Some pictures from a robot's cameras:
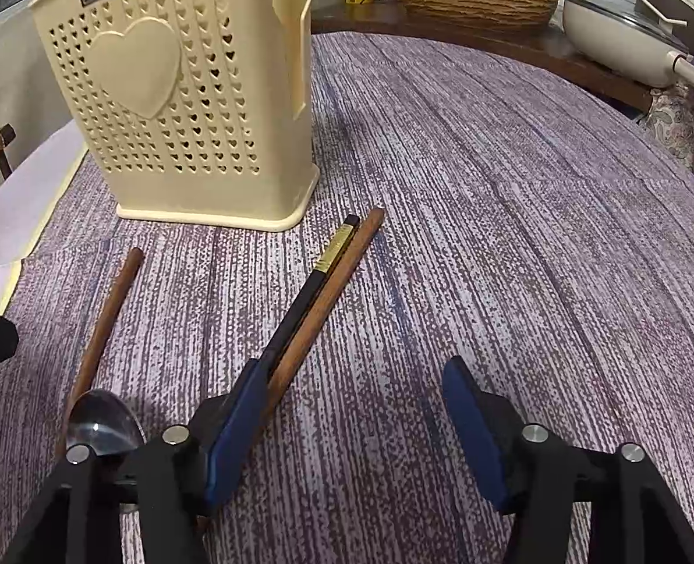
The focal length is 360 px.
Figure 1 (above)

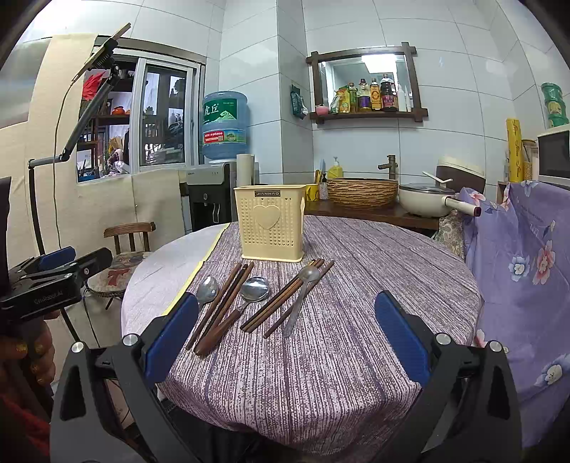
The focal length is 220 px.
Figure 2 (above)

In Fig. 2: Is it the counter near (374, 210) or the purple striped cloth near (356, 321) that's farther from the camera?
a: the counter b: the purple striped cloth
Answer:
a: the counter
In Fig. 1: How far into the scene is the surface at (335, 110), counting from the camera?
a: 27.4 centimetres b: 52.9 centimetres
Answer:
a: 27.4 centimetres
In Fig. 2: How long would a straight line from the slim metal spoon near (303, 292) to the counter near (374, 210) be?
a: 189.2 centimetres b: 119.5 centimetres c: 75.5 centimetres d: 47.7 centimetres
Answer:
c: 75.5 centimetres
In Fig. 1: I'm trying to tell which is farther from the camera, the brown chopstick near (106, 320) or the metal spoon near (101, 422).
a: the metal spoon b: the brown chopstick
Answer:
b: the brown chopstick
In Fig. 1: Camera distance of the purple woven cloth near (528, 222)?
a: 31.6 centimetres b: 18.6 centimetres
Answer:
b: 18.6 centimetres
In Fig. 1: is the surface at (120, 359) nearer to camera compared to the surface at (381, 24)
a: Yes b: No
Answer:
a: Yes
